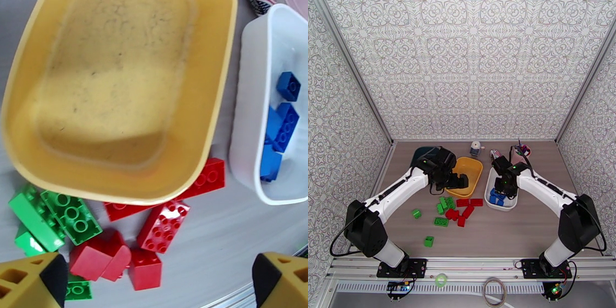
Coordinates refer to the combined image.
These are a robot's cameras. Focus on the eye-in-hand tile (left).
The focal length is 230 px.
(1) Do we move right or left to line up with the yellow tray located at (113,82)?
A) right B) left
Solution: B
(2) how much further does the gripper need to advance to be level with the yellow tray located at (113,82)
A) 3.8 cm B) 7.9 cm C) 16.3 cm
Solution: C
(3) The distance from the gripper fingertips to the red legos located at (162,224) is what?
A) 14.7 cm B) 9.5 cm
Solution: A
